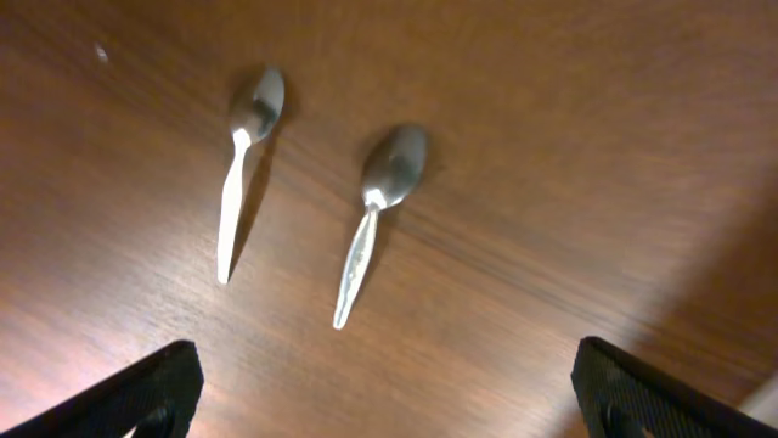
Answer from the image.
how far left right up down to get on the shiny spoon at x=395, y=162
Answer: Needs 0.3 cm to the right and 1.1 cm up to point at the shiny spoon at x=395, y=162.
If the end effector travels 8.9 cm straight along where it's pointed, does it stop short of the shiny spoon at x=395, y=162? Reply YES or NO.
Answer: YES
